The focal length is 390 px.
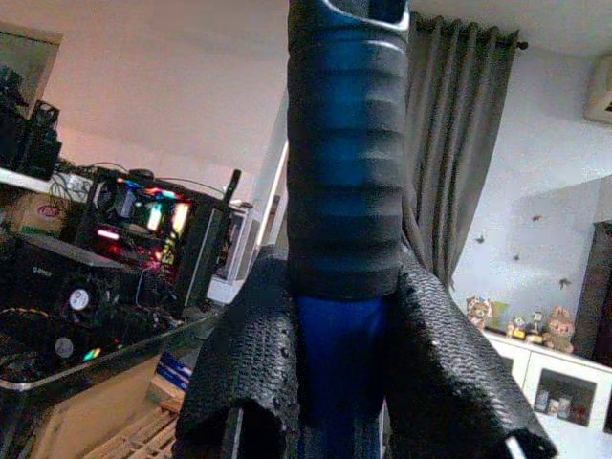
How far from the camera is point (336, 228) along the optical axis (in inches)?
2.58

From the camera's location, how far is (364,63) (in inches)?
2.47

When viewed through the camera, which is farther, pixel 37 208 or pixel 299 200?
pixel 37 208

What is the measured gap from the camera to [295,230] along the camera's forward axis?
2.78 inches

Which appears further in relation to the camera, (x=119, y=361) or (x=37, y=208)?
(x=37, y=208)

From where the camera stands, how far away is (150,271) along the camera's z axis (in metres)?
1.198

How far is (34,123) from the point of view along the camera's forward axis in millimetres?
1195

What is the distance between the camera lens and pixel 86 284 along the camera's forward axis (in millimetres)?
935

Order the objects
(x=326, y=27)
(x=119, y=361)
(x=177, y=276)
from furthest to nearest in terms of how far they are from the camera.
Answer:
(x=177, y=276) > (x=119, y=361) > (x=326, y=27)

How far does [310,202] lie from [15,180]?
1.363 meters

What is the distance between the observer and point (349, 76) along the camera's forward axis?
0.063 m

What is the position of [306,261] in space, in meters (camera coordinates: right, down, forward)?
(0.000, 0.006, 0.069)

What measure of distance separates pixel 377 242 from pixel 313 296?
15 millimetres

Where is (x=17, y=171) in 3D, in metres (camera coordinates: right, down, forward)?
(-0.871, -0.162, 1.162)

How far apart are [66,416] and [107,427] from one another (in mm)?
199

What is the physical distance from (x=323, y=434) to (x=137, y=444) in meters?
1.069

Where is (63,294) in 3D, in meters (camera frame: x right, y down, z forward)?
(-0.593, 0.168, 0.940)

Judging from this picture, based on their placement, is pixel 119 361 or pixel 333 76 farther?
pixel 119 361

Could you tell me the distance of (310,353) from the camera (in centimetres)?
7.2

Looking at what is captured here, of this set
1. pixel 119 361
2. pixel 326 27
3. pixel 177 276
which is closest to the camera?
pixel 326 27

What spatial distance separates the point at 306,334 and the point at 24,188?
142.2 cm

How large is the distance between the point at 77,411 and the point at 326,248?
0.974 meters

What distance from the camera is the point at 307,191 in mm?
67
